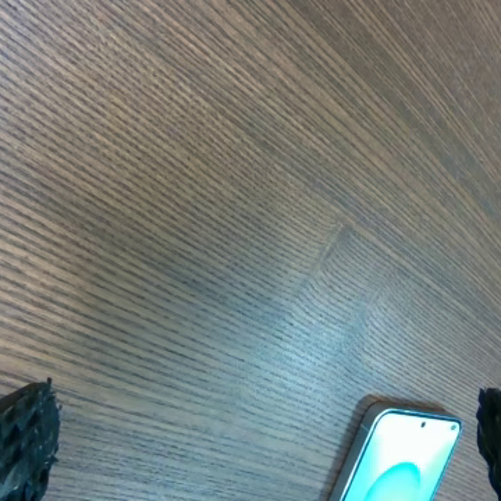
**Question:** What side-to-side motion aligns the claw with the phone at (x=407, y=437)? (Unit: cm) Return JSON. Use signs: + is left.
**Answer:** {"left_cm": -6.4}

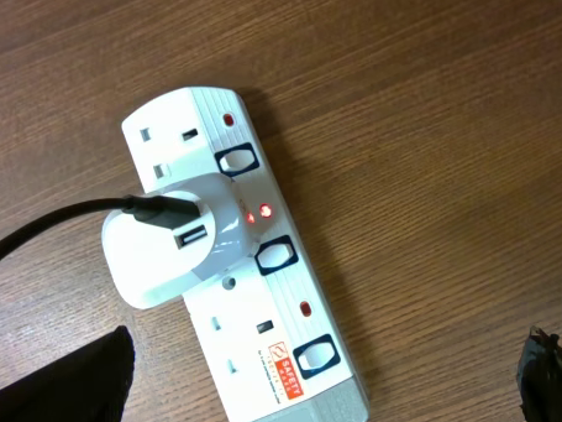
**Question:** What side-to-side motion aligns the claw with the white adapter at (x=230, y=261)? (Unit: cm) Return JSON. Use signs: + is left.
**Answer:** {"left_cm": 4.4}

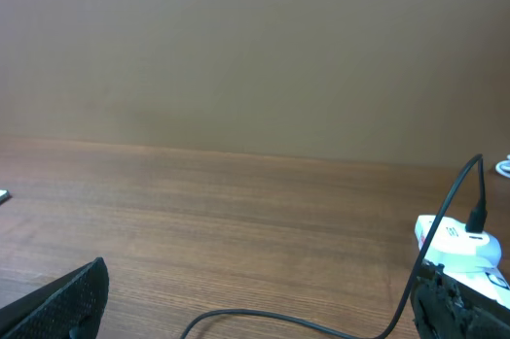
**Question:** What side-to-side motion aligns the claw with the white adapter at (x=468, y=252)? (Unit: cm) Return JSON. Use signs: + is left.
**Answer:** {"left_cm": -20.2}

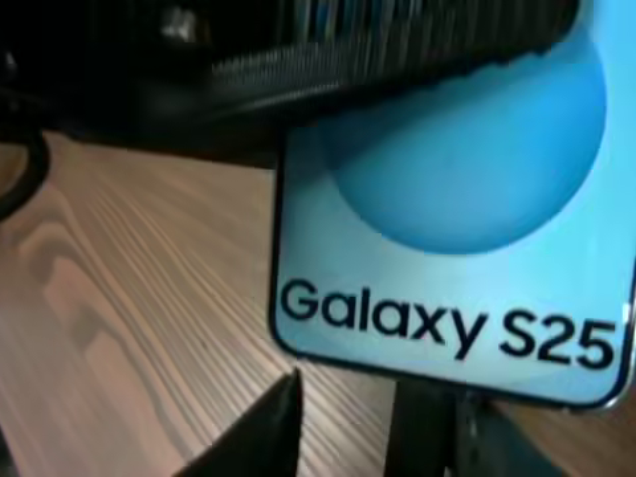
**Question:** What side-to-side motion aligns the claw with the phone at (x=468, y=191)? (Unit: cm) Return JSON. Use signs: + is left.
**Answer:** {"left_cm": -1.7}

